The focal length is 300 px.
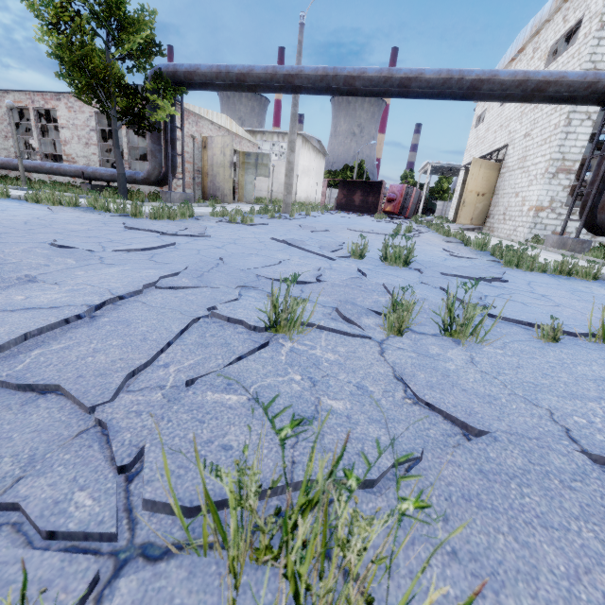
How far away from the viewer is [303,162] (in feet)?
125

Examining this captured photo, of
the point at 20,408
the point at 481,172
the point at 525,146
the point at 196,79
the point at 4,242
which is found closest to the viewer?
the point at 20,408

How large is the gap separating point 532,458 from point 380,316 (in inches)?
60.5

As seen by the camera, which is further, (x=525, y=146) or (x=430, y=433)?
(x=525, y=146)

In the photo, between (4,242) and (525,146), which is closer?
(4,242)

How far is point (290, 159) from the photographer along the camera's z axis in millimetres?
15805

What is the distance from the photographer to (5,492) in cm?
88

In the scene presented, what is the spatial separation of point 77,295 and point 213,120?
21281mm

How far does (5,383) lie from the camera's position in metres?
1.29

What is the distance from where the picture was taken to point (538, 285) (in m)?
4.71

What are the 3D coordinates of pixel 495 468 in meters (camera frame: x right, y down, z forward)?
(0.67, 0.58, 1.05)

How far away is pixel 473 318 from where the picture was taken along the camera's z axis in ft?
7.33

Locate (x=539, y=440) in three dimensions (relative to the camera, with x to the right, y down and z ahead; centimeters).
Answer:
(95, 55, 121)

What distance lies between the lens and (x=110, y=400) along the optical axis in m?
1.25

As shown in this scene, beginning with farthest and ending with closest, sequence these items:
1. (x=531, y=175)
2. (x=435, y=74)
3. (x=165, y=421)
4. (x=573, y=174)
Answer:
(x=531, y=175) → (x=573, y=174) → (x=435, y=74) → (x=165, y=421)

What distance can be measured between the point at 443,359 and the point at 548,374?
0.60 metres

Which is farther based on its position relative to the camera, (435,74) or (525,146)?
(525,146)

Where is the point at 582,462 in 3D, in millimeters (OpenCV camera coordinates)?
(1052, 602, 1136)

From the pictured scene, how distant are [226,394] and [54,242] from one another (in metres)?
3.72

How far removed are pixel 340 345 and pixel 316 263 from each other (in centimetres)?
270

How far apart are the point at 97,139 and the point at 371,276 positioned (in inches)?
801

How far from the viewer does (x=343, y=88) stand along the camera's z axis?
37.5 feet

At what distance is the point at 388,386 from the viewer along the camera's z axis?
1.62 meters
